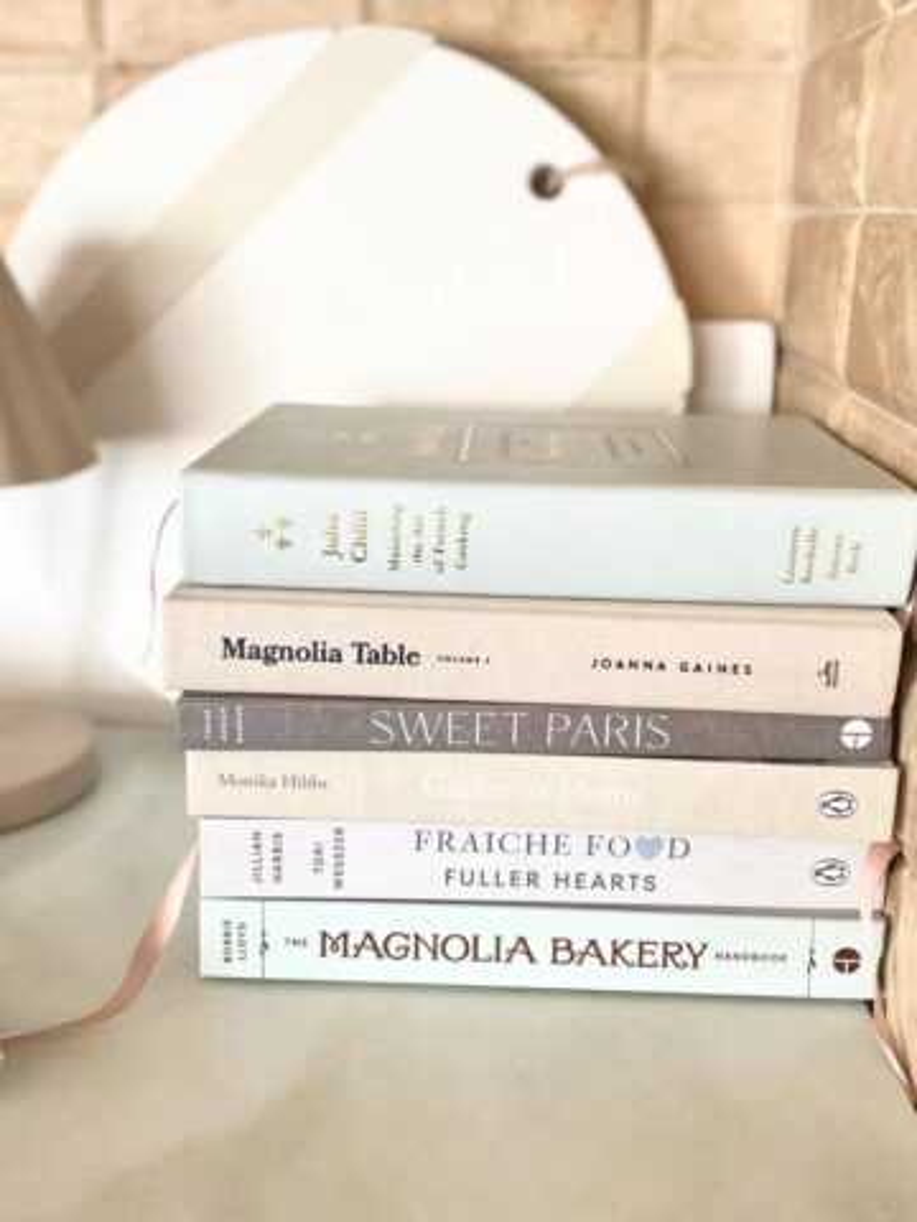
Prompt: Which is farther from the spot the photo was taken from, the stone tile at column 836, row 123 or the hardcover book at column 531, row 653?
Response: The stone tile.

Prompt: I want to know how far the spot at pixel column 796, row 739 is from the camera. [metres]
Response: 0.745m.

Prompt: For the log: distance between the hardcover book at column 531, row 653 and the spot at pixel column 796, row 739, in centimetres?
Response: 9.9cm.

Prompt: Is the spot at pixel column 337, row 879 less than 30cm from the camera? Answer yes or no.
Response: No.

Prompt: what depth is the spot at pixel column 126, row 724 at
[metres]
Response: 1.018m.

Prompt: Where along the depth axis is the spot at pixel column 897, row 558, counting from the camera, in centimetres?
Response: 73.9cm.

